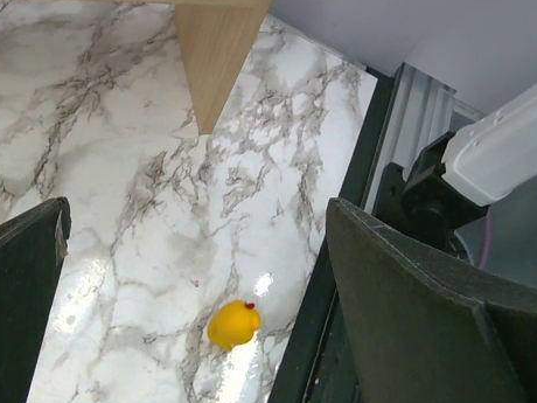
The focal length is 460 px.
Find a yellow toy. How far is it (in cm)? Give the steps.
Location: (234, 324)
Edges: (224, 306), (243, 344)
Size in pixels = √((243 - 224)² + (344 - 306)²) = 42 px
True size ≈ 3.6 cm
Distance = focal length × true size / size in pixels = 460 × 3.6 / 42 = 39.4 cm
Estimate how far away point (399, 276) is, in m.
0.09
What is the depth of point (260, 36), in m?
0.67
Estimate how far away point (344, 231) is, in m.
0.13
